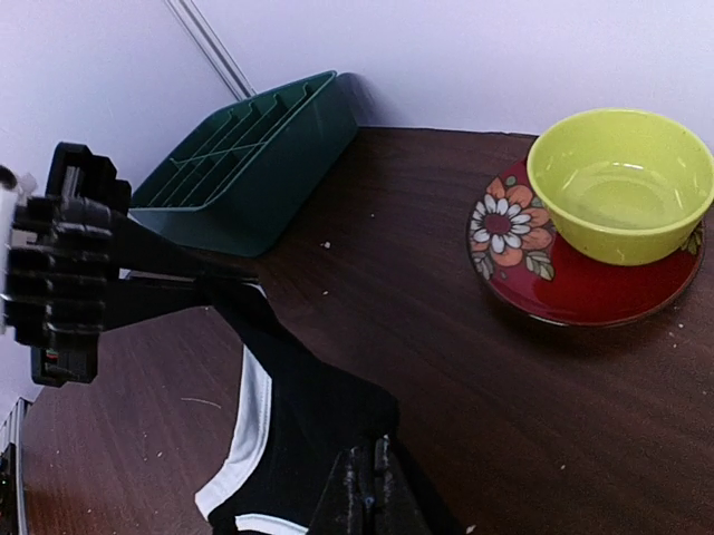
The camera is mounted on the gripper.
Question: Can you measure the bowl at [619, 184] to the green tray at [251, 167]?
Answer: Straight line: 29.6 cm.

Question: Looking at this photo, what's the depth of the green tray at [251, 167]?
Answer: I'd say 32.5 cm.

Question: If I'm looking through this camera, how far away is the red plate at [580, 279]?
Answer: It's roughly 19.5 cm from the lens.

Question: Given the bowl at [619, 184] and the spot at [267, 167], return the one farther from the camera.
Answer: the spot at [267, 167]

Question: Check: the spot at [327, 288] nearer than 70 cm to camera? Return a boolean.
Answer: true

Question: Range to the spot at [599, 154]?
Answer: 20.9 cm from the camera.

